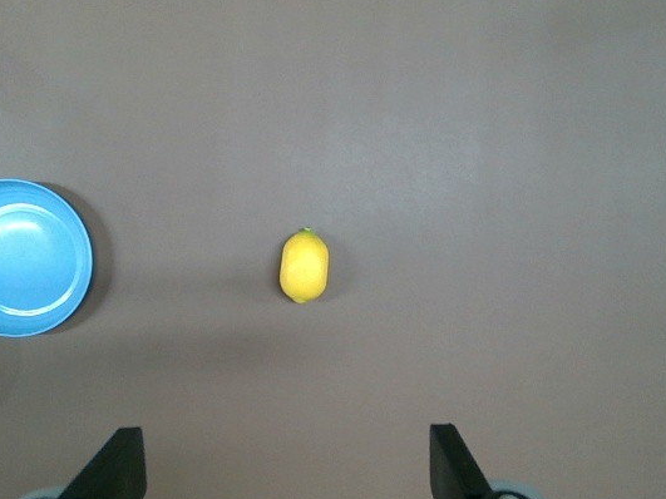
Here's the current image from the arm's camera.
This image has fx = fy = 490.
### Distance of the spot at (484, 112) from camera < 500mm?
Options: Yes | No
No

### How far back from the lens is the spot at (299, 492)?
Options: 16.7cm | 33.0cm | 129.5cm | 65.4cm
65.4cm

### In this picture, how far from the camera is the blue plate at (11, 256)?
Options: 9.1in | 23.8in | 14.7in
23.8in

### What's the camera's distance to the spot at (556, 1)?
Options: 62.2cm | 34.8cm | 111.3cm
62.2cm

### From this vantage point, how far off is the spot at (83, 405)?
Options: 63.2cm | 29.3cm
63.2cm

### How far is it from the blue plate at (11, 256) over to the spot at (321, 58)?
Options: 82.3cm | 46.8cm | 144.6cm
46.8cm

